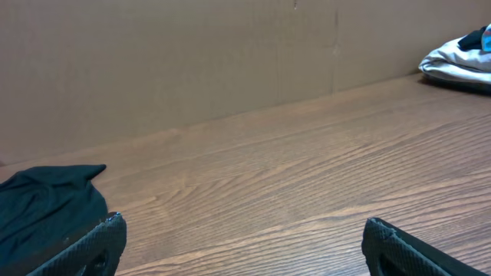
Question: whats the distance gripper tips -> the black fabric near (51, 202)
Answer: 44.6 cm.

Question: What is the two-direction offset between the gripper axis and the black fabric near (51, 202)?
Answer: Left 31.7 cm / down 19.8 cm.

